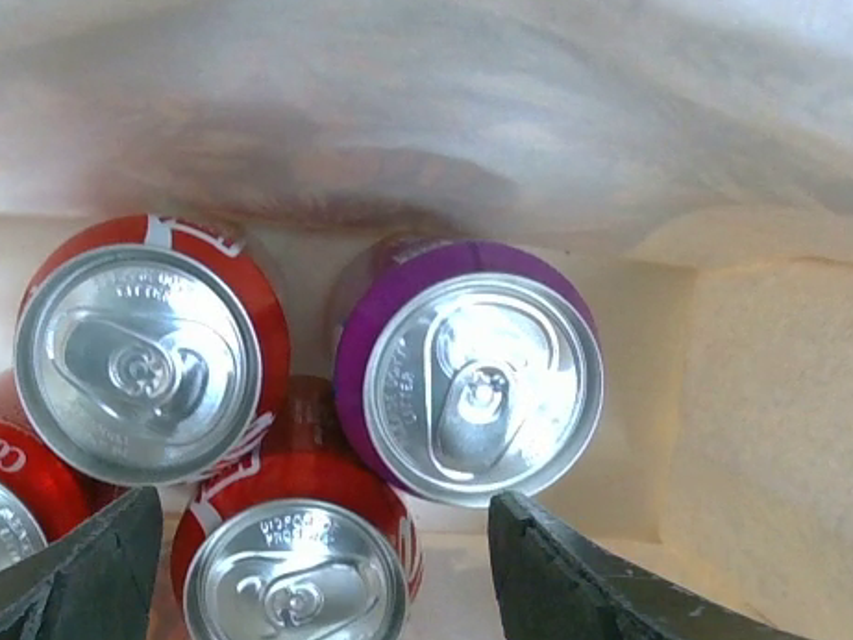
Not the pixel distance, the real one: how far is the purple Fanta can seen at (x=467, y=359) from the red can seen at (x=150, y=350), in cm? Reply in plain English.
The straight-line distance between the purple Fanta can seen at (x=467, y=359) and the red can seen at (x=150, y=350) is 6.8 centimetres.
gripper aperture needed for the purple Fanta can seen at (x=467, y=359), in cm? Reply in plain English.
Width-wise, the purple Fanta can seen at (x=467, y=359) comes in at 6.0 centimetres.
